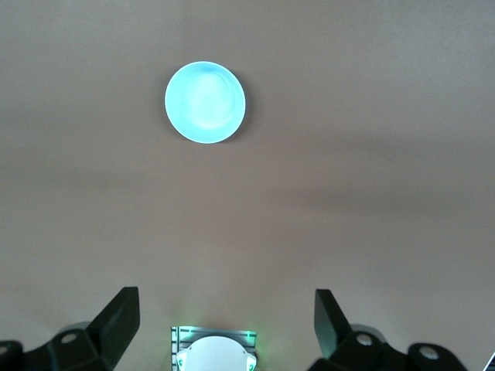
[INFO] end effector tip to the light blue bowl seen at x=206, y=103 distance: 380 mm
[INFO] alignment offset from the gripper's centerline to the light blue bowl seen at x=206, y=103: left by 56 mm; up by 157 mm
